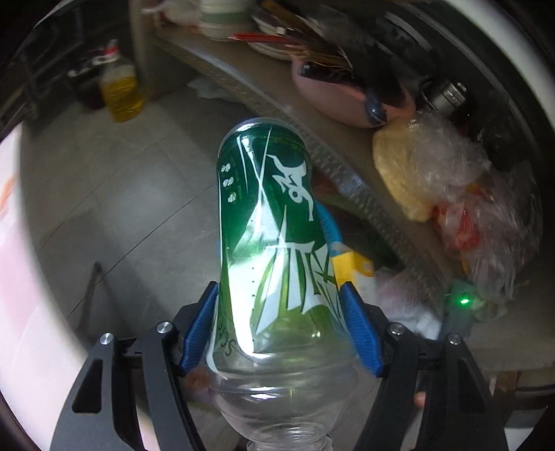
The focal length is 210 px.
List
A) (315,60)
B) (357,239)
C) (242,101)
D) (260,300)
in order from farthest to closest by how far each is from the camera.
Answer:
(357,239), (242,101), (315,60), (260,300)

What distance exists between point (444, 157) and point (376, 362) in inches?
13.90

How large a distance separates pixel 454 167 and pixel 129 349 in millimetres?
431

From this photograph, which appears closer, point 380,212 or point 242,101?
point 380,212

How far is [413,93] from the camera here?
13.69 inches

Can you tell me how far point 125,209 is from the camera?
0.55 metres

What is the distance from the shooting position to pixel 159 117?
668 mm

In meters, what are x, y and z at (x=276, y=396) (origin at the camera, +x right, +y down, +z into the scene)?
(0.000, 0.066, 0.068)

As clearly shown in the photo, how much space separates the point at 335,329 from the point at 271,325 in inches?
1.18

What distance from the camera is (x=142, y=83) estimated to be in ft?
1.85

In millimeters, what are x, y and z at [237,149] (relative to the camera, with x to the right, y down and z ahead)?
(-26, -55, 129)

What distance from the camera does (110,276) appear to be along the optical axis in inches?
19.24

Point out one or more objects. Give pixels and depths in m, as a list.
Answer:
- floor (114, 207): 0.545 m
- empty green bottle (269, 222): 0.108 m

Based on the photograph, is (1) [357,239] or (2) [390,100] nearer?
(2) [390,100]

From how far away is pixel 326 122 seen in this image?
33.7cm

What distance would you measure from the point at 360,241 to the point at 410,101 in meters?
0.45

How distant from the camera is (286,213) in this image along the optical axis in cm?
11.1

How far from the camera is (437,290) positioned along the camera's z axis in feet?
1.02
